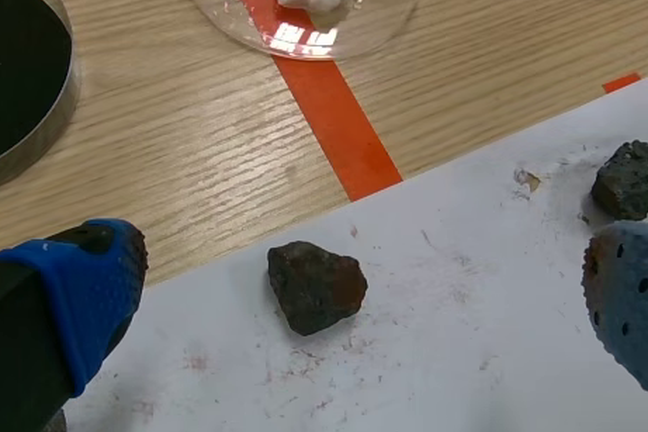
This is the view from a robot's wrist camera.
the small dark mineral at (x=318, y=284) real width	2.5cm
